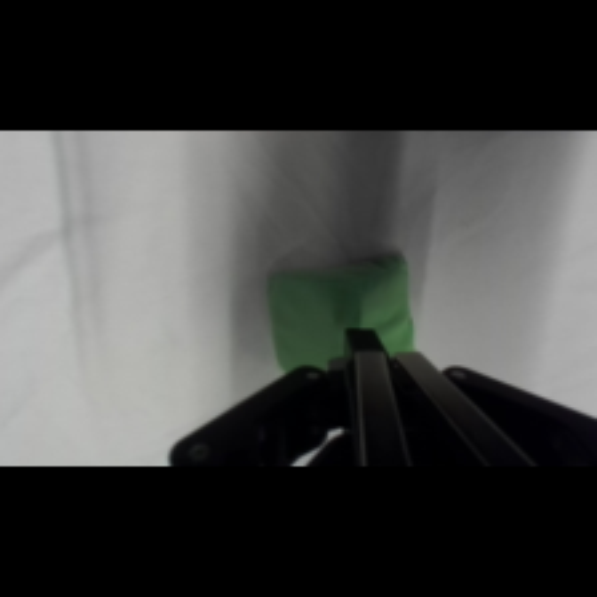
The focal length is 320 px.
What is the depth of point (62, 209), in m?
0.21
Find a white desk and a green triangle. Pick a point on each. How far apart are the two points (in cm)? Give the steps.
White desk: pixel (134, 267), depth: about 22.1 cm
Green triangle: pixel (334, 310), depth: about 19.1 cm
Offset in the image plane: about 13.7 cm
Depth offset = 22.1 - 19.1 = 3.0 cm
Distance = sqrt(offset in the image plane^2 + depth offset^2) = sqrt(13.7^2 + 3.0^2) = 14.0 cm
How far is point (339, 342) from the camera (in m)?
0.19
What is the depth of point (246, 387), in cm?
24.4
